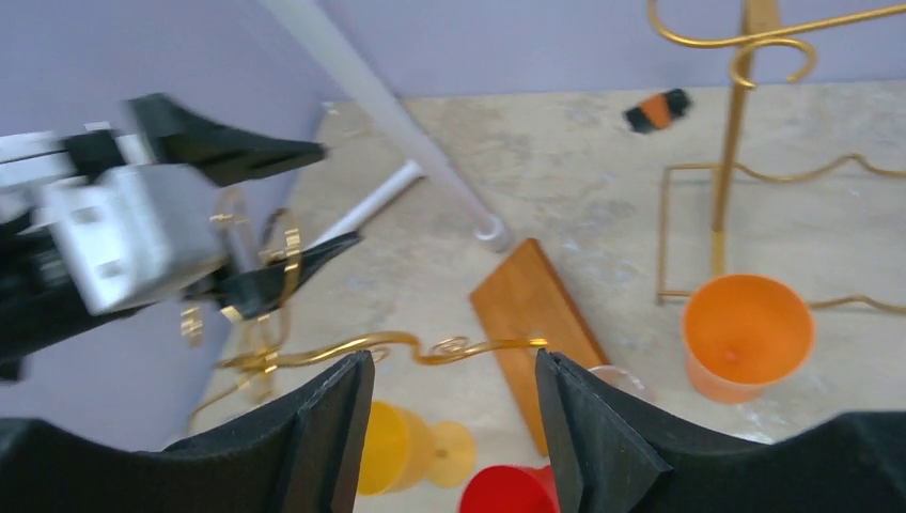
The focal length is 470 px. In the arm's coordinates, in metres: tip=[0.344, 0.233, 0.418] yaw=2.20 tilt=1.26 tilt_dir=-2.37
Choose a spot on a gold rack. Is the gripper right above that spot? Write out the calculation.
Gold rack: pixel (763, 31)
Spot straight below the gripper: (616, 429)
Gap right in the image ≈ 0.136 m
Gap up in the image ≈ 0.170 m
Image right, in the arm's axes = (cos(yaw), sin(yaw)) = (cos(2.20), sin(2.20)) = (-0.589, 0.808)
Image up, in the arm's axes = (-sin(yaw), cos(yaw)) = (-0.808, -0.589)
Move = gap right * image right + gap up * image up = 0.136 * (-0.589, 0.808) + 0.170 * (-0.808, -0.589) = (-0.217, 0.010) m
New position = tip + move = (0.344, 0.233) + (-0.217, 0.010) = (0.127, 0.243) m
Length of the move = sqrt((-0.217)^2 + 0.010^2) = 0.217 m
Lined up (within 0.02 m)? 0.217 >= 0.02, so no
